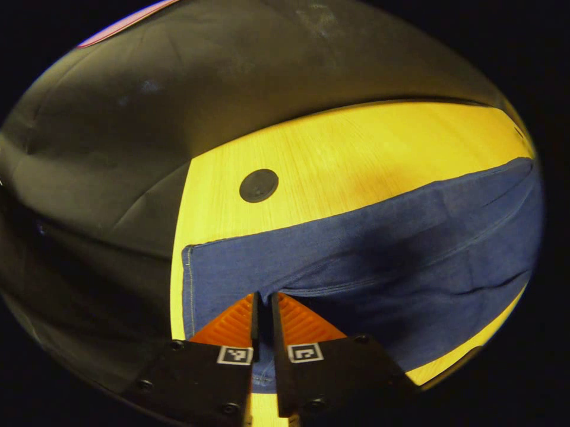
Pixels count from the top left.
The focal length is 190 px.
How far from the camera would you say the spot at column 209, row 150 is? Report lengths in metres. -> 0.351
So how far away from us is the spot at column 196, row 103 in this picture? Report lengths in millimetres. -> 240
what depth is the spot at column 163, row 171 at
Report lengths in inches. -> 14.8
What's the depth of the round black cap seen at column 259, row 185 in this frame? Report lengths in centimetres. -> 25.4
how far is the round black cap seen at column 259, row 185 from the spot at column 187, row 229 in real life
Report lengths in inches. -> 5.5
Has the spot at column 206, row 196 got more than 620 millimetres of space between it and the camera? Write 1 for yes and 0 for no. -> 0
